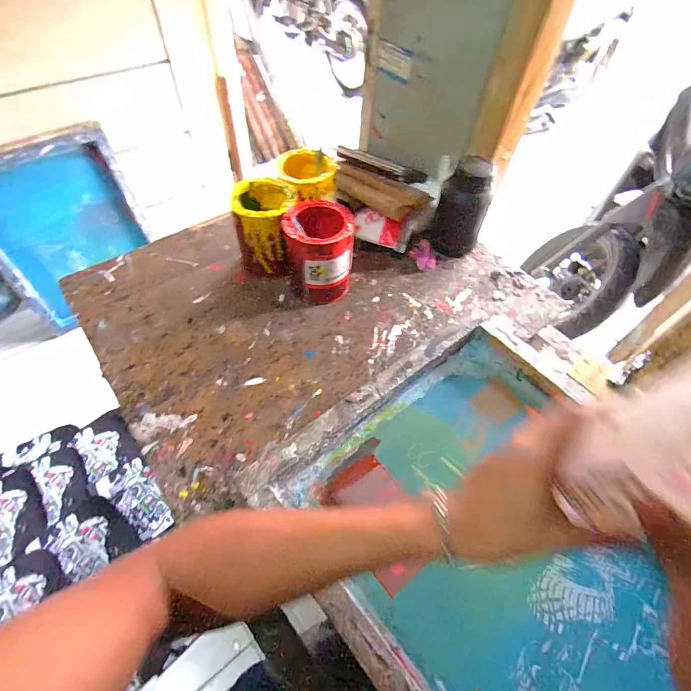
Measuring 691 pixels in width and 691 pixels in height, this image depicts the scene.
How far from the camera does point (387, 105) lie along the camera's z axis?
806mm

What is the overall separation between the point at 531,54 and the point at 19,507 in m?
1.54

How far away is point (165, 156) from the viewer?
53.88 inches

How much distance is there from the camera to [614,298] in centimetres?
114.3

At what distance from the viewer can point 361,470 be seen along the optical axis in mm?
507

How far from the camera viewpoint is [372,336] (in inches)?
25.18

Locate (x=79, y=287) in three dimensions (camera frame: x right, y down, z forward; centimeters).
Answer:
(-46.7, -10.1, 67.6)

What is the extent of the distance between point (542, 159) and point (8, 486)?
2739 millimetres

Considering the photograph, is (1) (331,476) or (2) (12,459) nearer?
(1) (331,476)

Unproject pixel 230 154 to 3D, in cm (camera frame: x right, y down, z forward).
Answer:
(-47.4, -78.4, 157.7)

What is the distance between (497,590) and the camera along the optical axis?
43.4cm

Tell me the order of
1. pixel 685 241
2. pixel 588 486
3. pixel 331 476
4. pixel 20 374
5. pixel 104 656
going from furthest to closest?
pixel 20 374 > pixel 685 241 > pixel 331 476 > pixel 588 486 > pixel 104 656

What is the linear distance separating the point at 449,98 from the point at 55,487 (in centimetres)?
138.3

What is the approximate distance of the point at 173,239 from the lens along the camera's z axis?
0.77 meters

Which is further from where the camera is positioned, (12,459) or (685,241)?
(12,459)

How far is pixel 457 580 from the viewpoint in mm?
441

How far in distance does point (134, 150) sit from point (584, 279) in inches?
61.22

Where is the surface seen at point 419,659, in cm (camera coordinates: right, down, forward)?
(7.8, 33.0, 39.9)

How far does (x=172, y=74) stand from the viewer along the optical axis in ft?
4.09

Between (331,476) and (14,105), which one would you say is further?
(14,105)

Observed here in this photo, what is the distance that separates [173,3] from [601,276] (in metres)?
1.57

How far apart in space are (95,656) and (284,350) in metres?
0.45

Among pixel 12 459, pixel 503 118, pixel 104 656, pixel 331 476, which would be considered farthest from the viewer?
pixel 12 459
